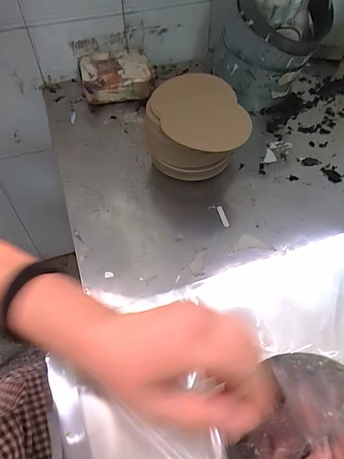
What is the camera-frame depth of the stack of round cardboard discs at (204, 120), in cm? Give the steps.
Opposite edges: (144, 127), (252, 127)
True size across the line of sight ≈ 18.1 cm
Apparent size = 252 − 144 = 108 px
Focal length ≈ 340 px
Depth = focal length × true size / apparent size = 340 × 18.1 / 108 = 57.0 cm
